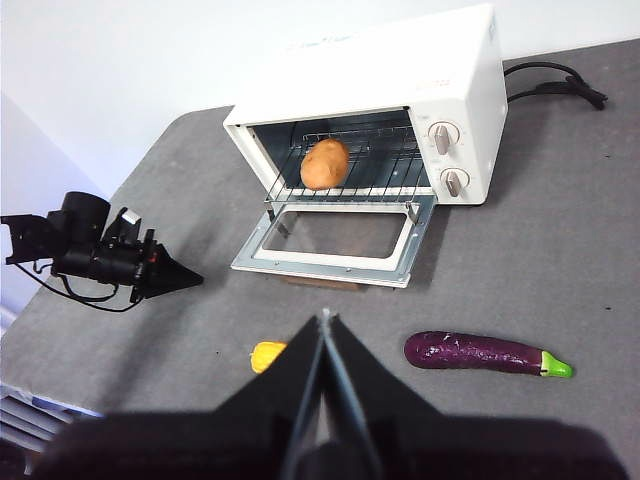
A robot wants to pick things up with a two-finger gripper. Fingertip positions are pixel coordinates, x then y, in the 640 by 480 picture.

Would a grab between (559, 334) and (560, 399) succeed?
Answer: No

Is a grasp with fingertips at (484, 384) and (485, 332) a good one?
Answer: Yes

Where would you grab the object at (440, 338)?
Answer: [[475, 386], [481, 331]]

